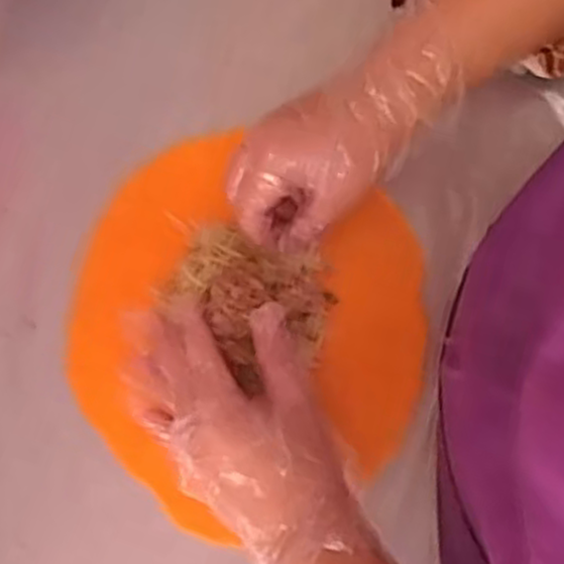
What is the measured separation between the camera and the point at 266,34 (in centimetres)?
53.9

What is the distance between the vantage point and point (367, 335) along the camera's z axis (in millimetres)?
493

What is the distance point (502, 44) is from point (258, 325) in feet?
0.631

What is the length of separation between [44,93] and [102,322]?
16.1 cm

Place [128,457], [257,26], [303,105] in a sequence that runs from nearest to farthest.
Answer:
[303,105] → [128,457] → [257,26]

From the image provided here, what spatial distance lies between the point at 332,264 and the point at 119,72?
0.198m

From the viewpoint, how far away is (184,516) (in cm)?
47.9

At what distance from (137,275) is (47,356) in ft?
0.254

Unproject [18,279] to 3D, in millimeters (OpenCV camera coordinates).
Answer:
(-171, -2, 506)

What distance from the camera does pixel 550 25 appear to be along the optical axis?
37.8 cm

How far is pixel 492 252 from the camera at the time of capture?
1.140ft

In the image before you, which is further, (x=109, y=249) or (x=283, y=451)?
(x=109, y=249)

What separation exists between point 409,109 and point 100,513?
0.304 m

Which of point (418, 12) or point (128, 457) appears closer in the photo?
point (418, 12)

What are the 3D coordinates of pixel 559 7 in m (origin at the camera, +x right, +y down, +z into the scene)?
(0.134, -0.133, 0.372)

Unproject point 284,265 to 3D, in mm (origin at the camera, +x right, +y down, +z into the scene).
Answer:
(1, -11, 481)

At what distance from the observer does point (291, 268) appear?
1.578ft

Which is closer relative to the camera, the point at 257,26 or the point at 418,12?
the point at 418,12

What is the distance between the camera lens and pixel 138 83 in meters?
0.530

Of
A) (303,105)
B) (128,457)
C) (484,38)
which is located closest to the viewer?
(484,38)

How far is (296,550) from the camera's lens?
39.0cm

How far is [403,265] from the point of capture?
50.6 cm

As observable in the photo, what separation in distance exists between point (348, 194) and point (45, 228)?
21.0 centimetres
